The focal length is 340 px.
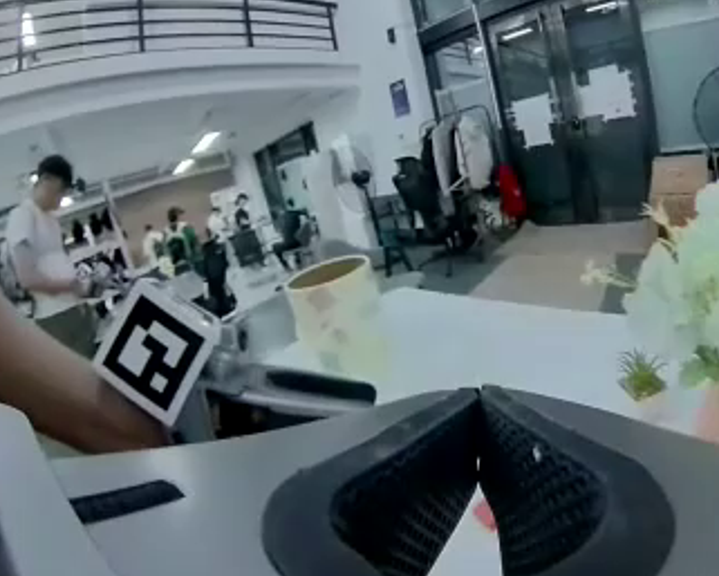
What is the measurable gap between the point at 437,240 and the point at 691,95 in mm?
2747

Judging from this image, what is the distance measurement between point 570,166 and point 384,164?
101.76 inches

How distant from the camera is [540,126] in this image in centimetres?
294.6

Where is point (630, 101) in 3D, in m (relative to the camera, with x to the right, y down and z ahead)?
(2.399, -1.702, 2.122)

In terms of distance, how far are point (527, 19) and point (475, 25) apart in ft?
2.13

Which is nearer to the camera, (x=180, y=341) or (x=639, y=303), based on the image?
(x=639, y=303)

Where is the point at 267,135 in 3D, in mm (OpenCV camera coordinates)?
(-1702, -2531, 5717)

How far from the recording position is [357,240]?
5076 millimetres

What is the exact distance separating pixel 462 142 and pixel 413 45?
1.67m

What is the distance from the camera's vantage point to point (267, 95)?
4089 mm

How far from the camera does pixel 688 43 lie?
1.48 m

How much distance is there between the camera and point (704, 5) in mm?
1207

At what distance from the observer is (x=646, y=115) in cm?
206.1

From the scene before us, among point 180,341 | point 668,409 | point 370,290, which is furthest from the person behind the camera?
point 370,290

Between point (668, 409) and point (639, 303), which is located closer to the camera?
point (639, 303)

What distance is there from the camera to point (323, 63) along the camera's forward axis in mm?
3978

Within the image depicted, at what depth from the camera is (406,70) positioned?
3691mm

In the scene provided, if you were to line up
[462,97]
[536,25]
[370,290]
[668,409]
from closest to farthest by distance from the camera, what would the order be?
[668,409] < [370,290] < [536,25] < [462,97]

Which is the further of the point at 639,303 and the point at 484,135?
the point at 484,135

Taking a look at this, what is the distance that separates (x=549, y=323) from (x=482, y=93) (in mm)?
3660

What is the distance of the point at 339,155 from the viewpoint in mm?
4742

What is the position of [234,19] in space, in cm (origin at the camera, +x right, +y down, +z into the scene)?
(-177.3, -309.1, 350.7)

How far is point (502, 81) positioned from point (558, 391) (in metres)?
3.78
